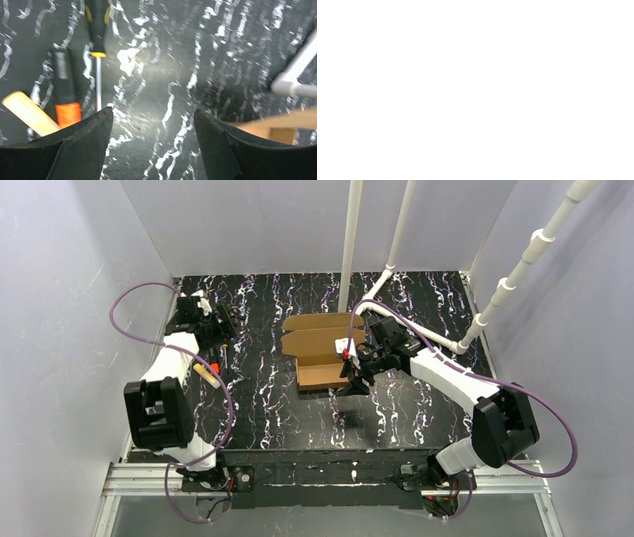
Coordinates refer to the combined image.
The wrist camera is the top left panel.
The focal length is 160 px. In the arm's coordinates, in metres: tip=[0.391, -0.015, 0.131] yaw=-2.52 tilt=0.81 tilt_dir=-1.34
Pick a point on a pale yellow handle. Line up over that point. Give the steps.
Pale yellow handle: at (28, 113)
Where the gripper would land: (127, 93)
Error right in the picture ≈ -0.126 m
Error up in the picture ≈ -0.016 m
Picture right, in the arm's axes = (cos(yaw), sin(yaw)) = (cos(-2.52), sin(-2.52)) = (-0.813, -0.582)
Picture up, in the arm's axes = (-sin(yaw), cos(yaw)) = (0.582, -0.813)
Move = error right × picture right + error up × picture up = -0.126 × (-0.813, -0.582) + (-0.016) × (0.582, -0.813) = (0.093, 0.086) m
New position = tip + move = (0.391, -0.015) + (0.093, 0.086) = (0.484, 0.071) m
Length of the move = √(0.093² + 0.086²) = 0.127 m
Lined up already (within 0.02 m)? 0.127 ≥ 0.02, so no
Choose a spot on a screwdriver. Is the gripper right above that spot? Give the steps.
Screwdriver: at (97, 26)
Where the gripper would land: (127, 93)
Error right in the picture ≈ -0.042 m
Error up in the picture ≈ 0.091 m
Picture right, in the arm's axes = (cos(yaw), sin(yaw)) = (cos(-2.52), sin(-2.52)) = (-0.813, -0.582)
Picture up, in the arm's axes = (-sin(yaw), cos(yaw)) = (0.582, -0.813)
Move = error right × picture right + error up × picture up = -0.042 × (-0.813, -0.582) + 0.091 × (0.582, -0.813) = (0.087, -0.050) m
New position = tip + move = (0.391, -0.015) + (0.087, -0.050) = (0.478, -0.065) m
Length of the move = √(0.087² + (-0.050)²) = 0.100 m
Lined up (within 0.02 m)? 0.100 ≥ 0.02, so no
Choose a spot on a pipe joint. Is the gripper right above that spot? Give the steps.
Pipe joint: at (294, 81)
Where the gripper would land: (127, 93)
Error right in the picture ≈ 0.343 m
Error up in the picture ≈ 0.012 m
Picture right, in the arm's axes = (cos(yaw), sin(yaw)) = (cos(-2.52), sin(-2.52)) = (-0.813, -0.582)
Picture up, in the arm's axes = (-sin(yaw), cos(yaw)) = (0.582, -0.813)
Move = error right × picture right + error up × picture up = 0.343 × (-0.813, -0.582) + 0.012 × (0.582, -0.813) = (-0.272, -0.209) m
New position = tip + move = (0.391, -0.015) + (-0.272, -0.209) = (0.119, -0.224) m
Length of the move = √((-0.272)² + (-0.209)²) = 0.343 m
Lined up (within 0.02 m)? 0.343 ≥ 0.02, so no
